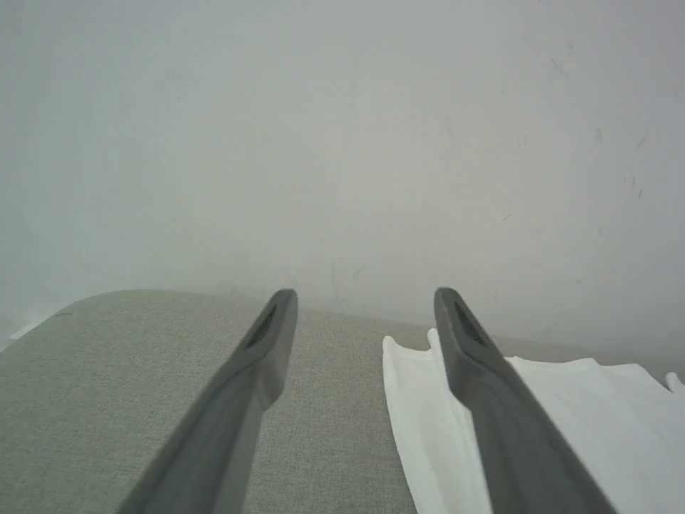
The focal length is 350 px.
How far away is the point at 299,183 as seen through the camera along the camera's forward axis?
1.652 feet

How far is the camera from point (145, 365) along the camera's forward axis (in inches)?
12.49

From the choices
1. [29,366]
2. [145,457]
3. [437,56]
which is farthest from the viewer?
[437,56]

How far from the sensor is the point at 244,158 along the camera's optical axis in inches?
19.52

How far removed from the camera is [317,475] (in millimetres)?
228

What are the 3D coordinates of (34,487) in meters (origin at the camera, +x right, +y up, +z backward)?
(-0.187, -0.140, -0.214)

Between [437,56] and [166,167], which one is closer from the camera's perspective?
[437,56]

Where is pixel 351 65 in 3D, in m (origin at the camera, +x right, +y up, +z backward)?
(0.011, 0.230, -0.427)

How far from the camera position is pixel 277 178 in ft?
1.655

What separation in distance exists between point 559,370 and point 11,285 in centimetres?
87.0

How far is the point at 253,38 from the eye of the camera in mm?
428

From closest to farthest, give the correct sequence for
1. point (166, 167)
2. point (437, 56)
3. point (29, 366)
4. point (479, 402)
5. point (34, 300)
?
point (479, 402) < point (29, 366) < point (437, 56) < point (166, 167) < point (34, 300)

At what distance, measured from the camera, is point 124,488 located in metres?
0.215

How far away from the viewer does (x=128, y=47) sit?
1.475ft

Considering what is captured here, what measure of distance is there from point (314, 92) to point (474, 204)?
26.0cm

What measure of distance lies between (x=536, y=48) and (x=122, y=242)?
25.16 inches

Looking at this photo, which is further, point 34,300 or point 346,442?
point 34,300

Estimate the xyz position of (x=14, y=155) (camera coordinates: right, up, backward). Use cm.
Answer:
(-46.6, 14.4, -53.1)

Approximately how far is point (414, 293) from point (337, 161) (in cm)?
24.0

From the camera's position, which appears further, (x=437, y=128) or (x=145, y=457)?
(x=437, y=128)

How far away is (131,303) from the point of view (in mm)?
416

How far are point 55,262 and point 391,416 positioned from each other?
24.53 inches

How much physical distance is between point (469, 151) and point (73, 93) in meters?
0.521
